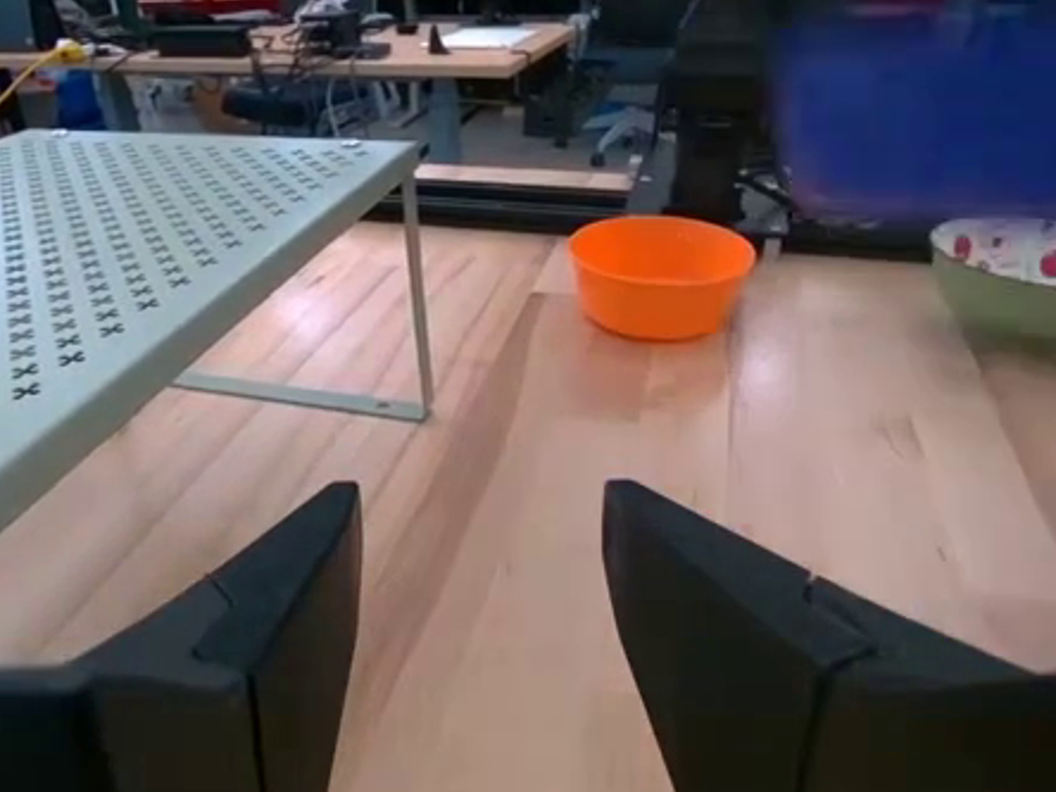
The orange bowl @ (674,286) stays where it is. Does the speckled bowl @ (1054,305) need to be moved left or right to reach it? left
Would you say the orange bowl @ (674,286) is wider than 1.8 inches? yes
